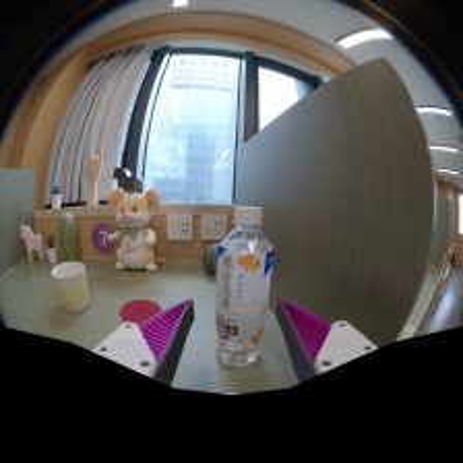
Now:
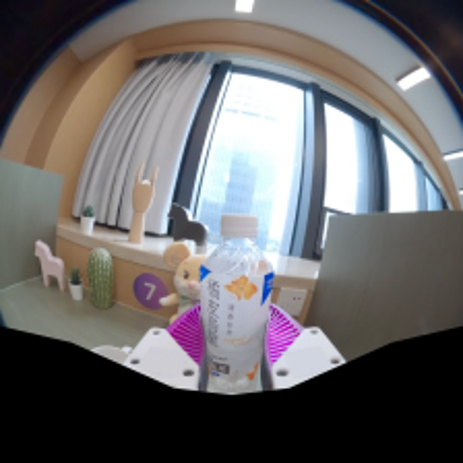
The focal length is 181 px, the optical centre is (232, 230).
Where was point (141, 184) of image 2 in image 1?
[92, 159]
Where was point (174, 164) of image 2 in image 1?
[119, 140]
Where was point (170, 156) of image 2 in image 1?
[115, 134]
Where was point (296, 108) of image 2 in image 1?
[231, 75]
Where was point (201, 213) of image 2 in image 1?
[147, 175]
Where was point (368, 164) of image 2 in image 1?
hidden
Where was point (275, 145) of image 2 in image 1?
[210, 109]
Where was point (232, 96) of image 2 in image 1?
[170, 74]
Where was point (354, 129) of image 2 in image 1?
[293, 86]
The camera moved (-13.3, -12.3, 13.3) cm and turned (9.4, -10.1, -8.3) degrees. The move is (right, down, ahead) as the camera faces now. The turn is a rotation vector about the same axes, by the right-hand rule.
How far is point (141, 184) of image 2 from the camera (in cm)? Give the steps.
In image 1: (92, 159)
Lens distortion: too large to triangulate
Depth ≈ 56.2 cm
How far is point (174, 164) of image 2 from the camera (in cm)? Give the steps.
In image 1: (119, 140)
Lens distortion: too large to triangulate
Depth ≈ 81.8 cm
